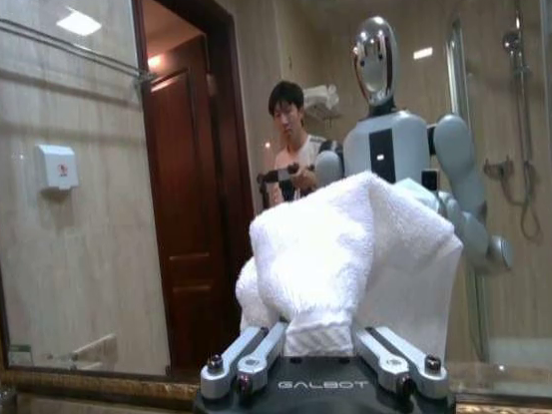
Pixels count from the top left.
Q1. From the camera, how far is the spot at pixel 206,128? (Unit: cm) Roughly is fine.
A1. 205cm

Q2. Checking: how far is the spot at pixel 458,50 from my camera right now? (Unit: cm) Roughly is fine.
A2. 229cm

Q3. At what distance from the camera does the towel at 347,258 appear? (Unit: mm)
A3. 170mm

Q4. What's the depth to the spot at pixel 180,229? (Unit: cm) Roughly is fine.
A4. 216cm

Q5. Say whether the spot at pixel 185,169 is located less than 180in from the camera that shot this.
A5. yes

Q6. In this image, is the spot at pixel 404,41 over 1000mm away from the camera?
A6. yes

